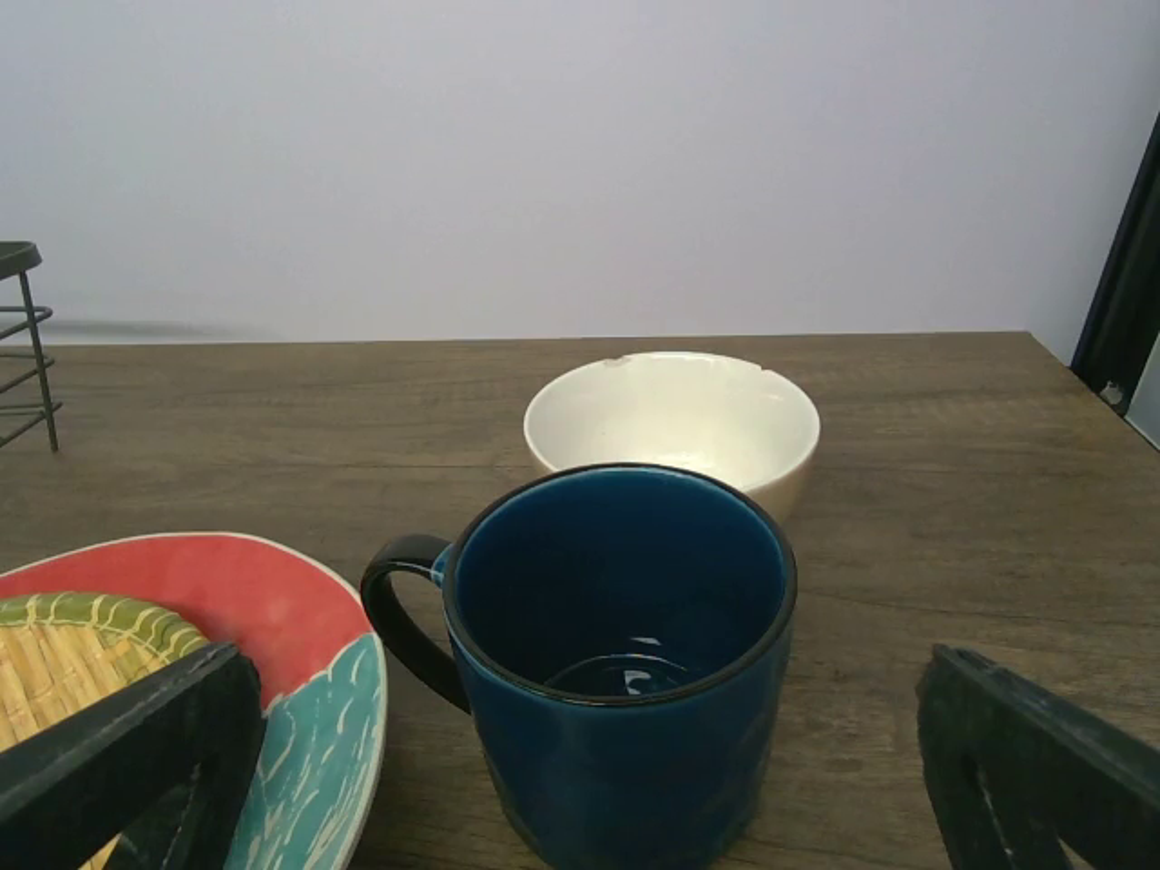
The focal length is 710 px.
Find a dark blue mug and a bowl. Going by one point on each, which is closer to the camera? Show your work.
Dark blue mug: pixel (618, 597), depth ≈ 23.5 cm
Bowl: pixel (722, 417), depth ≈ 32.8 cm
Compare the depths: 23.5 < 32.8
Answer: dark blue mug
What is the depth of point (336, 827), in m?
0.172
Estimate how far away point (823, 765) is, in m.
0.220
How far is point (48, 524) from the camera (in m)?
0.357
